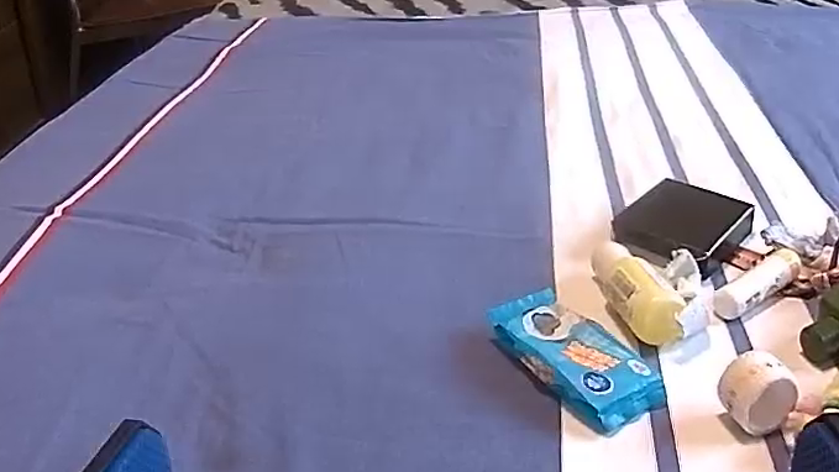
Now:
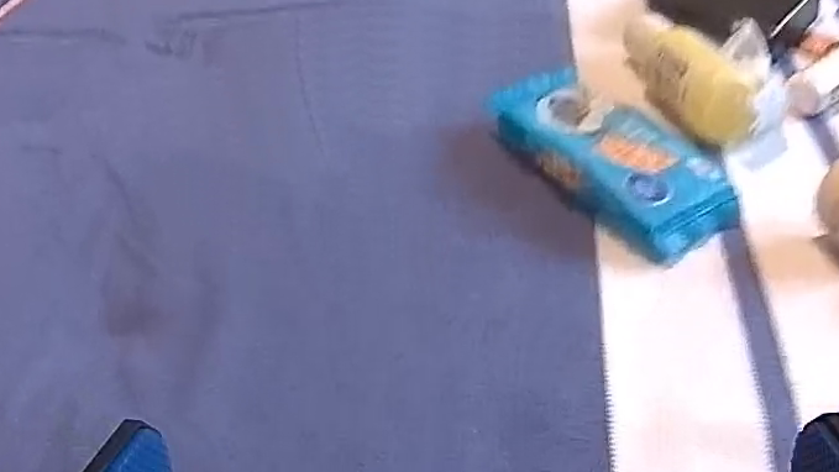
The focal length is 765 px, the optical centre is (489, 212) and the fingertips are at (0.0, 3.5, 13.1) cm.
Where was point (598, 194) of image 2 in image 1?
[563, 386]
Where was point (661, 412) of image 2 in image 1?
out of view
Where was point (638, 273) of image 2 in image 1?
[588, 440]
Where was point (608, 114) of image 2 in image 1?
[574, 326]
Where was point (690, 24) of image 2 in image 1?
[642, 249]
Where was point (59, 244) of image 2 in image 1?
[158, 401]
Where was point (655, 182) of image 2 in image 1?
[603, 377]
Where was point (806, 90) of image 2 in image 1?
[727, 302]
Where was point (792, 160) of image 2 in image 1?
[712, 355]
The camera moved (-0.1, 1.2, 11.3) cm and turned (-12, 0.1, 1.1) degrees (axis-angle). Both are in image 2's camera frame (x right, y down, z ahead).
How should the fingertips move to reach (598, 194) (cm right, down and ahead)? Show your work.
Same point in image 1: (563, 386)
Lens distortion: small
With the camera's turn undone = (563, 386) rotated by (12, -0.1, -1.1) degrees = (562, 221)
Shift in x = 562 - 598 = -36 px
Pixels from centre = 562 - 489 = 73 px
Depth = (focal length * move right - pixels from centre * move ahead) / shift = (765 * (-0.1) - 73 * 11.3) / (-36) = (-76.5 - 824.9) / (-36) = -901.4 / (-36) = 25.0 cm
Right of the camera = (x - centre x) * depth / focal length = (598 - 489) * 25.0 / 765 = 3.6 cm
Down from the camera = (y - centre y) * depth / focal length = (194 - 212) * 25.0 / 765 = -0.6 cm
Offset = (right, down, depth) - fingertips = (3.6, -0.6, 25.0) - (0.0, 3.5, 13.1) = (3.6, -4.1, 11.9) cm
Between the fingers? no
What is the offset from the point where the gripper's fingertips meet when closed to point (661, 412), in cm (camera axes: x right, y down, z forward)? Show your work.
Same point in image 1: out of view, so can't triangulate
Estimated depth ≈ 20.3 cm
Right of the camera ≈ 4.8 cm
Down from the camera ≈ 5.5 cm
Offset = (right, down, depth) - fingertips = (4.8, 5.5, 20.3) - (0.0, 3.5, 13.1) = (4.8, 2.0, 7.2) cm
Between the fingers? no
